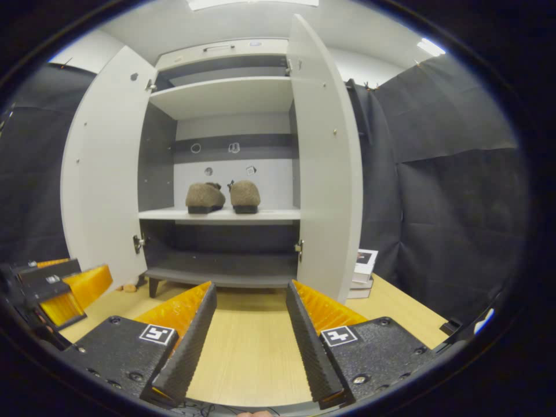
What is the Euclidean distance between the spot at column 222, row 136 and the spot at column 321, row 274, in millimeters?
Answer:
664 mm
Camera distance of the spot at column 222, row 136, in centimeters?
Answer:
67.3 cm
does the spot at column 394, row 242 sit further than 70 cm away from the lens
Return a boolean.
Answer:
true
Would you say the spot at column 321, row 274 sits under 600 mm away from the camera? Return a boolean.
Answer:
true
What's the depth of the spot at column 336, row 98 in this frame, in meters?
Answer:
0.193 m
